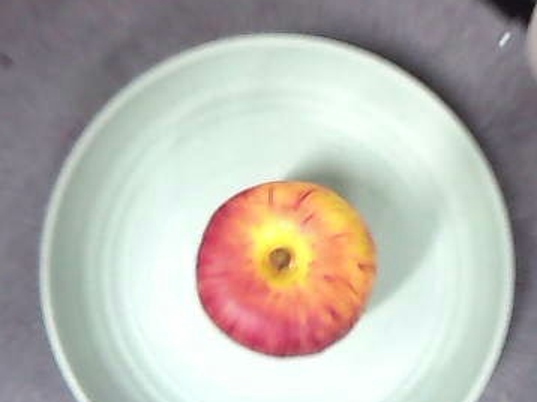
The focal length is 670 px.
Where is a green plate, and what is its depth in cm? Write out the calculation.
Location: (426, 351)
Edge pixels: (41, 263), (513, 279)
Span in the image = sqrt((513 - 41)^2 + (279 - 263)^2) = 472 px
Actual span: about 20.0 cm
Depth = focal length * actual span / span in the image = 670 * 20.0 / 472 = 28.4 cm
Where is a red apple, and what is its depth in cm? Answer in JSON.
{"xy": [287, 267], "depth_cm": 24.1}
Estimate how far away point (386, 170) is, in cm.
30.0
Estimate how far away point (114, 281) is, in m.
0.305
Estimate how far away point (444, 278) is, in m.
0.302
